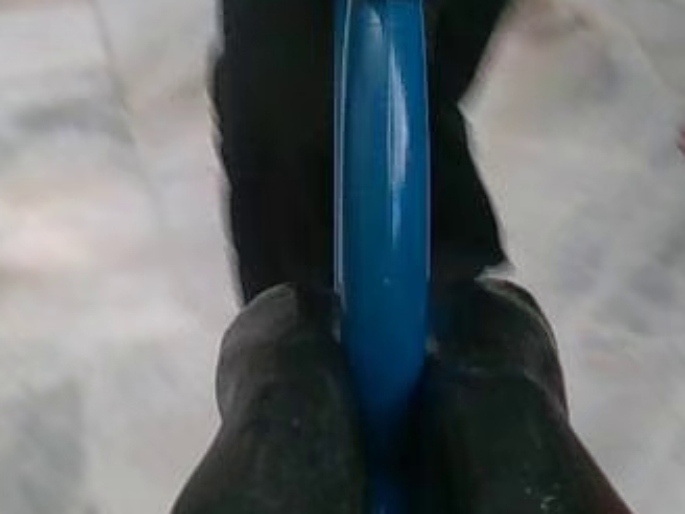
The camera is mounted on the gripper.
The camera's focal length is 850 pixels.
What's the distance from my viewpoint to the spot at (404, 489)?
[A] 0.041 m
[B] 0.078 m
[C] 0.022 m
Answer: [B] 0.078 m
how far apart the spot at (132, 410) and the spot at (404, 489)
[A] 0.226 m
[B] 0.798 m
[C] 0.424 m
[D] 0.120 m
Answer: [B] 0.798 m
Could you estimate how far the spot at (226, 385) is from the camera?
[A] 0.046 m
[B] 0.253 m
[C] 0.081 m
[D] 0.143 m
Answer: [C] 0.081 m
I'd like the distance from the camera to the spot at (379, 82).
[A] 0.087 m
[B] 0.150 m
Answer: [A] 0.087 m
Tell me the distance between the camera and the spot at (312, 481).
[A] 0.041 m
[B] 0.061 m
Answer: [B] 0.061 m
For this image, determine the depth of the spot at (40, 72).
[A] 2.112 m
[B] 1.025 m
Answer: [B] 1.025 m
